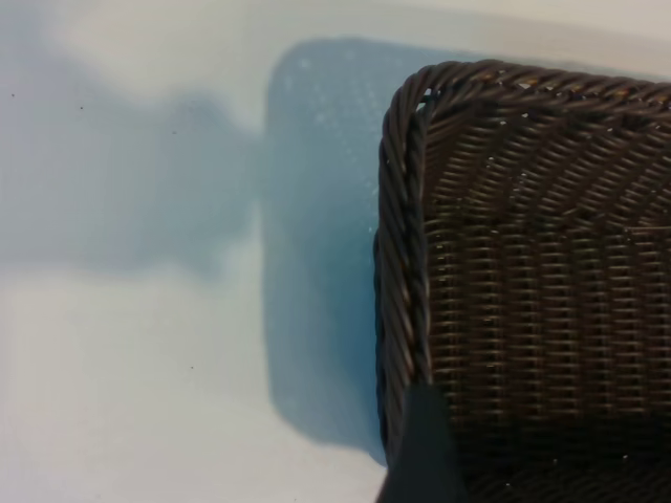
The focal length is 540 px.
Of pixel <463, 87> and pixel <462, 261>, the camera is closer to pixel <463, 87>.
Of pixel <25, 132> and pixel <381, 202>, the lower depth value goes to pixel <381, 202>.
Of pixel <462, 143> and pixel <234, 122>, the one in front from the camera's view is pixel <462, 143>.
In camera coordinates, pixel <618, 248> has a depth of 31.6 cm.
